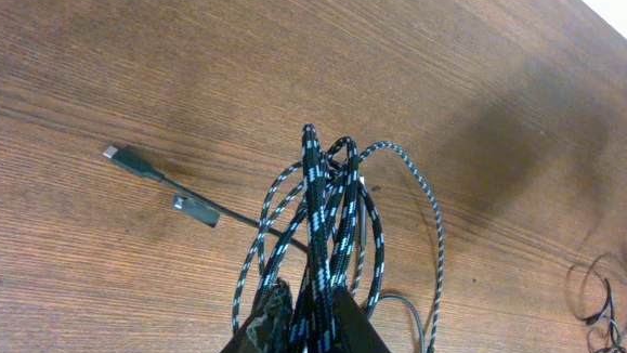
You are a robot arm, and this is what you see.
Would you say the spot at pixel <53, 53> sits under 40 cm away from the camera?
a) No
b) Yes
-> b
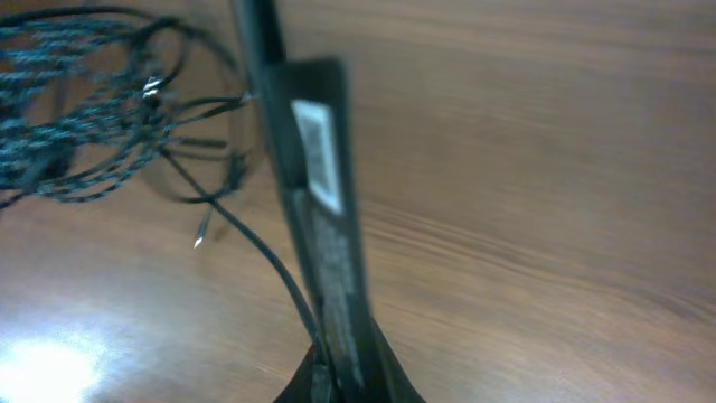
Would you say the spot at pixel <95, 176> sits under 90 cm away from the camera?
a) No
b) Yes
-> b
